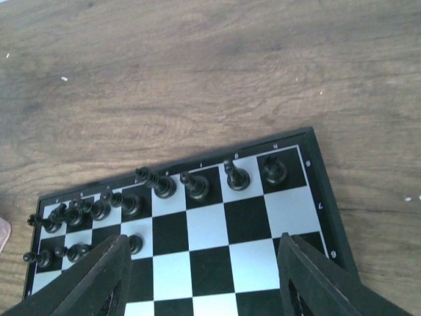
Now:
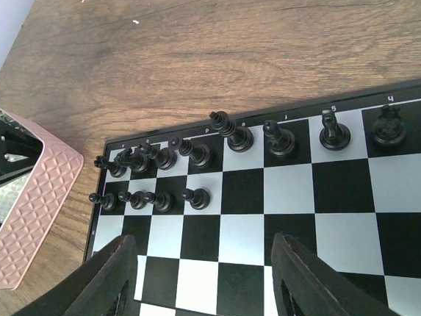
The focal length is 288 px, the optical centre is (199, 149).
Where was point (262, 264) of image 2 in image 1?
[191, 296]
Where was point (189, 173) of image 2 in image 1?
[122, 221]
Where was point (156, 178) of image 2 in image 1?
[92, 229]
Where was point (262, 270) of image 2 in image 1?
[191, 302]
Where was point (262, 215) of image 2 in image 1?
[188, 252]
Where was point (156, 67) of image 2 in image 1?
[86, 122]
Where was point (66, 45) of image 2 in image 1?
out of view
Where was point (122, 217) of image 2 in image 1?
[59, 272]
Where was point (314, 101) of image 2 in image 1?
[223, 150]
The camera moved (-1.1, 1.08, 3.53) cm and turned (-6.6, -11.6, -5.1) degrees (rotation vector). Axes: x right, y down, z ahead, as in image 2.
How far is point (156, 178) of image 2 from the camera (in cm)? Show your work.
In image 1: (92, 229)
Lens distortion: small
Corrected for the turn = (92, 229) rotated by (6.6, 11.6, 5.1) degrees = (151, 184)
Disparity in y = 184 - 178 = 6 px, too small to triangulate
Depth by eye ≈ 24.5 cm
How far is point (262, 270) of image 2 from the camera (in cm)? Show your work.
In image 1: (191, 302)
Lens distortion: small
Corrected for the turn = (191, 302) rotated by (6.6, 11.6, 5.1) degrees = (237, 264)
Disparity in x = 237 - 262 = -25 px
Pixels from centre = 237 - 199 = 38 px
Depth = (focal length * move right - pixels from centre * move ahead) / disparity = (288 * (-1.1) - 38 * 3.53) / (-25) = (-316.8 - 134.14) / (-25) = -450.94 / (-25) = 18.0 cm
